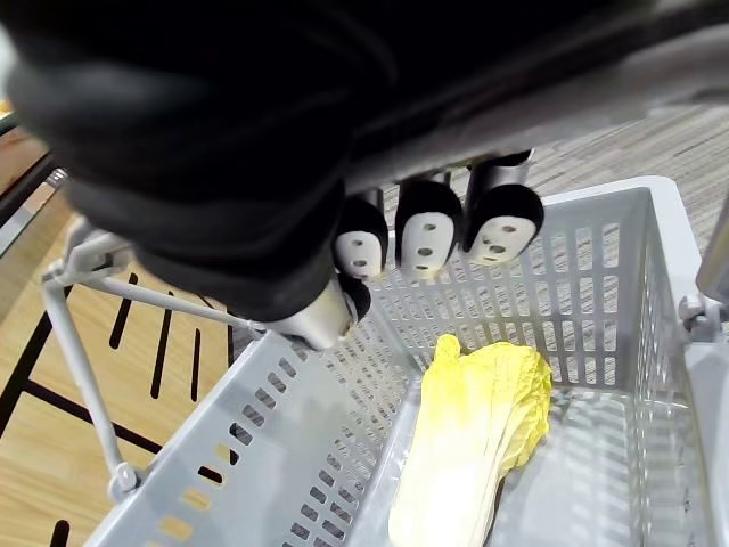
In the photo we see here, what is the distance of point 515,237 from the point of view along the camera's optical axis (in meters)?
0.096

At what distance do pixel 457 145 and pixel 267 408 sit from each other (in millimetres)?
233

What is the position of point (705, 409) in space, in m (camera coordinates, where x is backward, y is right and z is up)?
(-0.098, 0.102, -0.036)

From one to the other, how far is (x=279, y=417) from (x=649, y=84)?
0.856 feet

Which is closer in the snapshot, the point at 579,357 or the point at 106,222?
the point at 106,222

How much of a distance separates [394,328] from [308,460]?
0.482 ft

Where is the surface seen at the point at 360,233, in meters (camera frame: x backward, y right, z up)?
(-0.089, 0.001, 0.013)

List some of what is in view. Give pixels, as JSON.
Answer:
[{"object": "yellow cabbage", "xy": [478, 433]}]

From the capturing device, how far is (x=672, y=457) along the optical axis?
13.2 cm

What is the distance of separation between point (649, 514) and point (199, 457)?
26.5cm

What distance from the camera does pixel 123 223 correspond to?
2.24 inches

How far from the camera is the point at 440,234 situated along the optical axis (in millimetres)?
94

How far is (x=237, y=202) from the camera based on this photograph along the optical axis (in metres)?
0.055

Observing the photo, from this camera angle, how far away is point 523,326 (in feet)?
0.954

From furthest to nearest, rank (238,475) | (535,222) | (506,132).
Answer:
(238,475) → (535,222) → (506,132)

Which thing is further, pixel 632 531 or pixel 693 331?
pixel 632 531

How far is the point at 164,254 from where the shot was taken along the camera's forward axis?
0.063 meters

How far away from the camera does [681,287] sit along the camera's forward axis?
0.133m
